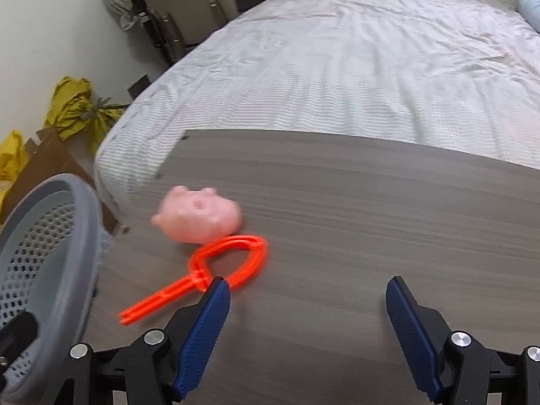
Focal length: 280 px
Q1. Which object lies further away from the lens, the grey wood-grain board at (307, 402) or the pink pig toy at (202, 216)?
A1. The pink pig toy.

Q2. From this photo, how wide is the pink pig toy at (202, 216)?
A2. About 0.030 meters.

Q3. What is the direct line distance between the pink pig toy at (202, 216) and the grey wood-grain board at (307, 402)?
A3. About 0.112 meters.

